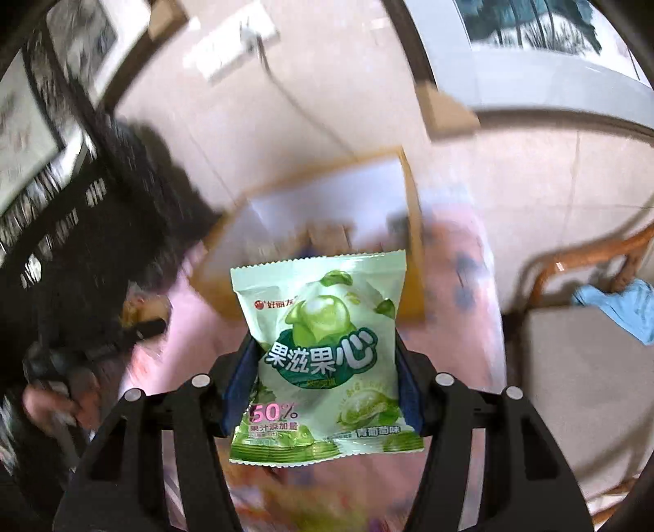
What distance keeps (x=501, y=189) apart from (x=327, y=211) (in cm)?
35.5

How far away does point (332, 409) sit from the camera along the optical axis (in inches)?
3.52

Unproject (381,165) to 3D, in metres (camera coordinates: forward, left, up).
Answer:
(0.363, -0.089, 0.161)

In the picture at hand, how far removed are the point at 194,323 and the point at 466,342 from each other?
45.6 cm

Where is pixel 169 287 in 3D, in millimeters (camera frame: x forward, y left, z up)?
(589, 420, -52)

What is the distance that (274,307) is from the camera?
99 mm

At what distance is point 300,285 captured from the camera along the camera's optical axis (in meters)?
0.098

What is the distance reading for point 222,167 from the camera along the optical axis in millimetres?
516

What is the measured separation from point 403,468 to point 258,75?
1.914 ft

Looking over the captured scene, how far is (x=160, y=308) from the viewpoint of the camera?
9.24 inches

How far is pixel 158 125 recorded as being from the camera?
17.34 inches

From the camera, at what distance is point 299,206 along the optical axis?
0.467m

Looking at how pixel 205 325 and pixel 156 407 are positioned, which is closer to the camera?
pixel 156 407

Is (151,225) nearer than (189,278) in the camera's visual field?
No

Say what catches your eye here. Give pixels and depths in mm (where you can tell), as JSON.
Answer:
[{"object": "pale tiled floor", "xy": [511, 172], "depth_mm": 351}, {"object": "rattan chair", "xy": [572, 262]}]

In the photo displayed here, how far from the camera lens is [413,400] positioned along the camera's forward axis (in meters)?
0.075

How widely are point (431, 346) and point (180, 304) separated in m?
0.517

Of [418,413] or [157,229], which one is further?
[157,229]
